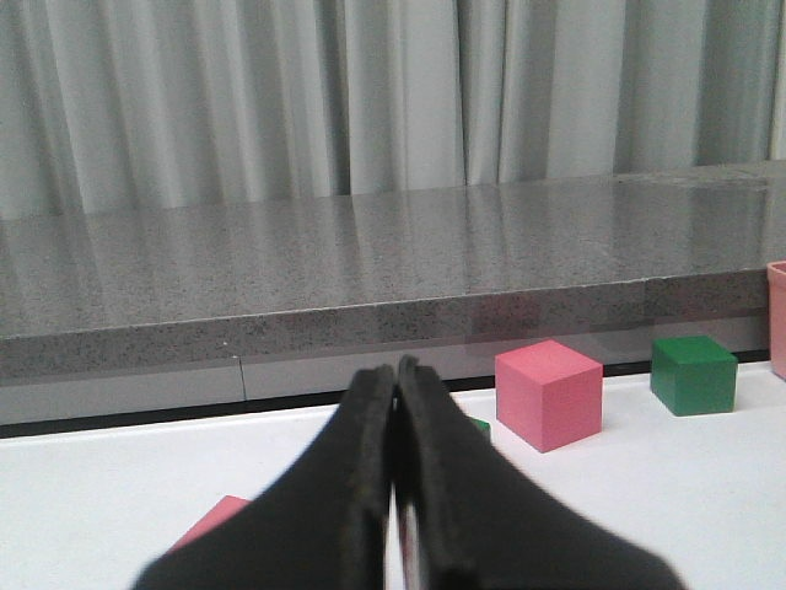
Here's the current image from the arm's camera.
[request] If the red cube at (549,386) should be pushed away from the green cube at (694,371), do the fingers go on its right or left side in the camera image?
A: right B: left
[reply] A
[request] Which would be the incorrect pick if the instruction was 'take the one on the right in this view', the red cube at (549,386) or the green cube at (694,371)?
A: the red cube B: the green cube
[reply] A
